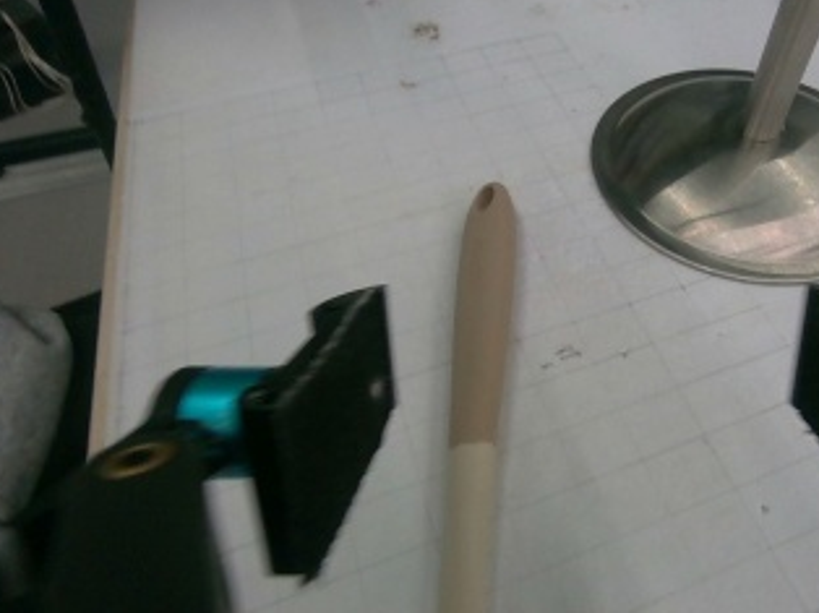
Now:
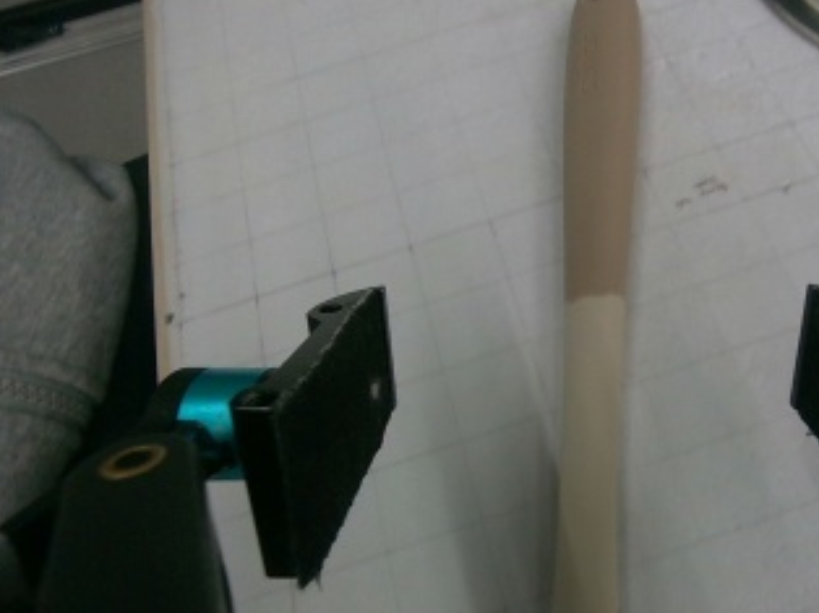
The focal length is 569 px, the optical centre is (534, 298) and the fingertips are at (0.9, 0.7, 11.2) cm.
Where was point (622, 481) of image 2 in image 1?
[493, 599]
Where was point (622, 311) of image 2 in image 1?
[493, 456]
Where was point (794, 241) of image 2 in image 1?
[630, 395]
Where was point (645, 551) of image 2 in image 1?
out of view
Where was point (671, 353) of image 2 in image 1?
[534, 488]
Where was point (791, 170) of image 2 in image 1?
[629, 340]
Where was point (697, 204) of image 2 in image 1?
[558, 367]
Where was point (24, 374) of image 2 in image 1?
out of view
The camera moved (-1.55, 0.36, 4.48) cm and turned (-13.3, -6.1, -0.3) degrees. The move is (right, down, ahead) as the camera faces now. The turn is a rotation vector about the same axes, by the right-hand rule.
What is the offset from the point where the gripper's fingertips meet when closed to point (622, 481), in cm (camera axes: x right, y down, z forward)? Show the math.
In image 1: (493, 599)
Lens distortion: small
Without the rotation = (493, 599) rotated by (13.3, 6.1, 0.3) degrees = (554, 445)
Shift in x = 554 - 622 = -68 px
Pixels from centre = 554 - 534 = 20 px
Depth = (focal length * move right - pixels from centre * move ahead) / shift = (569 * (-1.55) - 20 * 4.48) / (-68) = (-881.95 - 89.6) / (-68) = -971.55 / (-68) = 14.3 cm
Right of the camera = (x - centre x) * depth / focal length = (622 - 534) * 14.3 / 569 = 2.2 cm
Down from the camera = (y - centre y) * depth / focal length = (481 - 298) * 14.3 / 569 = 4.6 cm
Offset = (right, down, depth) - fingertips = (2.2, 4.6, 14.3) - (0.9, 0.7, 11.2) = (1.3, 3.9, 3.1) cm
Between the fingers? no
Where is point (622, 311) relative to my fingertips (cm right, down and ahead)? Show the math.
In image 1: (493, 456)
Lens distortion: small
Without the rotation = (493, 456) rotated by (13.3, 6.1, 0.3) degrees = (554, 320)
Shift in x = 554 - 622 = -68 px
Pixels from centre = 554 - 534 = 20 px
Depth = (focal length * move right - pixels from centre * move ahead) / shift = (569 * (-1.55) - 20 * 4.48) / (-68) = (-881.95 - 89.6) / (-68) = -971.55 / (-68) = 14.3 cm
Right of the camera = (x - centre x) * depth / focal length = (622 - 534) * 14.3 / 569 = 2.2 cm
Down from the camera = (y - centre y) * depth / focal length = (311 - 298) * 14.3 / 569 = 0.3 cm
Offset = (right, down, depth) - fingertips = (2.2, 0.3, 14.3) - (0.9, 0.7, 11.2) = (1.3, -0.4, 3.1) cm
Between the fingers? no
